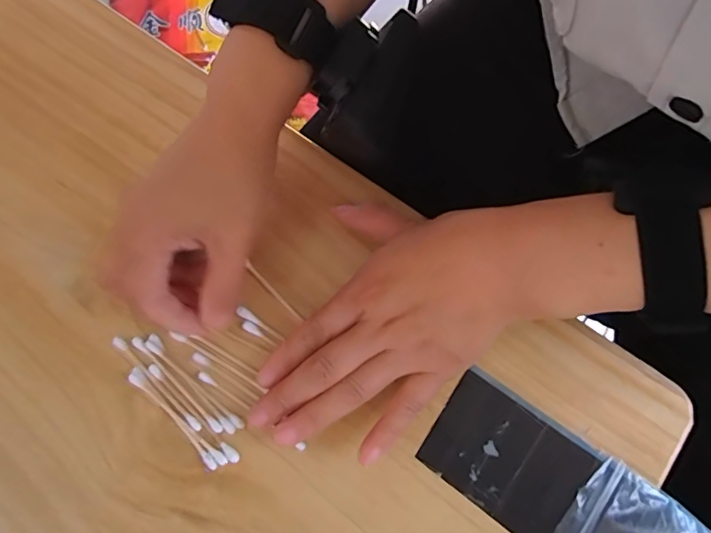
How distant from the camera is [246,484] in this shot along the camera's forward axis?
26.4 cm

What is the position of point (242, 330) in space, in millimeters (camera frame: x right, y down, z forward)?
(-65, 37, 285)

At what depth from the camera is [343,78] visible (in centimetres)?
23.6

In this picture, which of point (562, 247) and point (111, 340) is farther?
point (111, 340)

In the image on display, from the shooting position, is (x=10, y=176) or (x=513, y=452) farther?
(x=10, y=176)

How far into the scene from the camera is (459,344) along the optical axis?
24.8 centimetres

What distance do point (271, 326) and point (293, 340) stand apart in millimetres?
28

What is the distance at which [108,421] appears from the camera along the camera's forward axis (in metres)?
0.272

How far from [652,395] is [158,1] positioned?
3.608ft

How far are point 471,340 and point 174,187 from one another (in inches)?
6.34

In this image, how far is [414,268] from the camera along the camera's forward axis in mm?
245

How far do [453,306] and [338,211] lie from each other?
97 mm

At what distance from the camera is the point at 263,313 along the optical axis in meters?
0.288

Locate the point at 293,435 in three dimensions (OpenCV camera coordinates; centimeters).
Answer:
(-3.1, 8.5, 25.1)

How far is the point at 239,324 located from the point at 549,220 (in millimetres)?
175

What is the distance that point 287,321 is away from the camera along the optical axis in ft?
0.946

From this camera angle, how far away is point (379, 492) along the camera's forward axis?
0.262 m

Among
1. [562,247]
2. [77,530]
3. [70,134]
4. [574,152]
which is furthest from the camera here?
[70,134]

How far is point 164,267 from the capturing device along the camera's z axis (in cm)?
24.4

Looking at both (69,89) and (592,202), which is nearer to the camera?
(592,202)

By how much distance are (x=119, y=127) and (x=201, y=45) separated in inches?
29.99

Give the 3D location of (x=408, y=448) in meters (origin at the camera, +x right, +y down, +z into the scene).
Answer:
(0.029, 0.098, 0.268)

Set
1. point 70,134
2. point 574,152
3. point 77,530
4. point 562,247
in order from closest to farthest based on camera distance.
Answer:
point 562,247 < point 77,530 < point 574,152 < point 70,134
